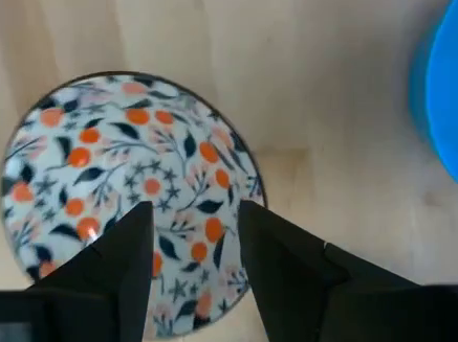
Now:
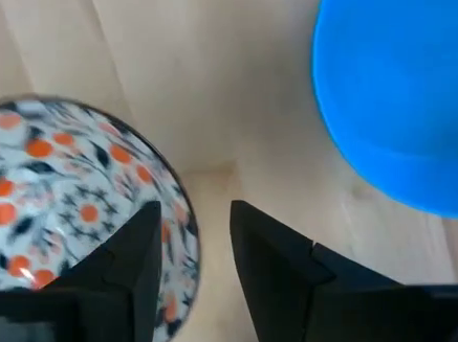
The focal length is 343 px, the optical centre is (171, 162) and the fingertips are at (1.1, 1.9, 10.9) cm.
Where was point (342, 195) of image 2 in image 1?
[412, 197]
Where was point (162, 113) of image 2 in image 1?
[246, 93]
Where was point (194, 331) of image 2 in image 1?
[239, 318]
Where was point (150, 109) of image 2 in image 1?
[235, 87]
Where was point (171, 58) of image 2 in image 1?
[264, 38]
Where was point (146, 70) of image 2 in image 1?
[238, 50]
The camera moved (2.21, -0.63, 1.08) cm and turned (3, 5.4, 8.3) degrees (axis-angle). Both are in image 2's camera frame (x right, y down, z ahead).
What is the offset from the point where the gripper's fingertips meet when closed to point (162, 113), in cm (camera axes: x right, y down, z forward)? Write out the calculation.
Match in image 1: (246, 93)
Lens distortion: small
Corrected for the turn = (246, 93) rotated by (-3, -5.4, -8.3) degrees = (203, 105)
Disparity in x = 203 − 162 = 41 px
Pixels from centre = 203 − 171 = 32 px
Depth = (focal length × move right − pixels from centre × move ahead) / disparity = (343 × 2.21 − 32 × 1.08) / 41 = (758.03 − 34.56) / 41 = 723.47 / 41 = 17.6 cm
Right of the camera = (x − centre x) × depth / focal length = (162 − 171) × 17.6 / 343 = -0.5 cm
Down from the camera = (y − centre y) × depth / focal length = (113 − 162) × 17.6 / 343 = -2.5 cm
From the fingertips = (right, down, depth) − fingertips = (-0.5, -2.5, 17.6) − (1.1, 1.9, 10.9) = (-1.6, -4.4, 6.7) cm
If I closed now, would that point be between the fingertips? no
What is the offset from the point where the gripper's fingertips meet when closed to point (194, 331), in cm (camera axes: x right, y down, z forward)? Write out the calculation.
Match in image 1: (239, 318)
Lens distortion: small
Corrected for the turn = (239, 318) rotated by (-3, -5.4, -8.3) degrees = (230, 328)
Disparity in x = 230 − 194 = 36 px
Pixels from centre = 230 − 171 = 59 px
Depth = (focal length × move right − pixels from centre × move ahead) / disparity = (343 × 2.21 − 59 × 1.08) / 36 = (758.03 − 63.72) / 36 = 694.31 / 36 = 19.3 cm
Right of the camera = (x − centre x) × depth / focal length = (194 − 171) × 19.3 / 343 = 1.3 cm
Down from the camera = (y − centre y) × depth / focal length = (331 − 162) × 19.3 / 343 = 9.5 cm
From the fingertips = (right, down, depth) − fingertips = (1.3, 9.5, 19.3) − (1.1, 1.9, 10.9) = (0.2, 7.6, 8.4) cm
If I closed now, would that point be between the fingertips? no
